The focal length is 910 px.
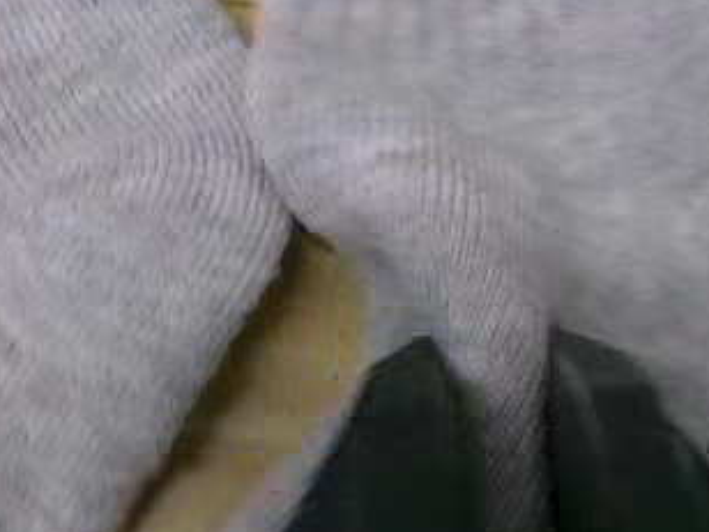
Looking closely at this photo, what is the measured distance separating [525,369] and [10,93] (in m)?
0.081

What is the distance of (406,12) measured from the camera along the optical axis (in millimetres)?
120

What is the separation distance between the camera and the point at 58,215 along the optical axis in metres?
0.110

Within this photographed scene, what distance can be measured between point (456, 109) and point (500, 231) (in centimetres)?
2.7

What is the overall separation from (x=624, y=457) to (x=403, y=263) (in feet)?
0.101

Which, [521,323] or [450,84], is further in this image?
[450,84]

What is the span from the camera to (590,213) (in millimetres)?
108

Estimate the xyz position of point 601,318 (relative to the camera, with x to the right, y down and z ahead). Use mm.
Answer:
(28, 6, 101)

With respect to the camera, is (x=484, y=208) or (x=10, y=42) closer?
(x=484, y=208)

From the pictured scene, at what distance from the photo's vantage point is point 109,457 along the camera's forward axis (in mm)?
96

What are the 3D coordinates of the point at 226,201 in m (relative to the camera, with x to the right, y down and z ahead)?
(-0.015, -0.007, 0.105)

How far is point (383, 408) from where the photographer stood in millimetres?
78

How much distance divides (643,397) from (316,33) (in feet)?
0.208

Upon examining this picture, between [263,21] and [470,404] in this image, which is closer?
[470,404]

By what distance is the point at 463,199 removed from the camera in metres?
0.092

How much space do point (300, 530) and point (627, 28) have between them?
85 mm

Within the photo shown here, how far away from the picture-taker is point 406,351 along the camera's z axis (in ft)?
0.282

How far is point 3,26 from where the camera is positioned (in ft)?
0.423

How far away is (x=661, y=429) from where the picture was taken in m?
0.072

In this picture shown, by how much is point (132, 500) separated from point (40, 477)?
10 mm

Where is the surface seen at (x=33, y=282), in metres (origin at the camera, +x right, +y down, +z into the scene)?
(-0.037, 0.002, 0.105)
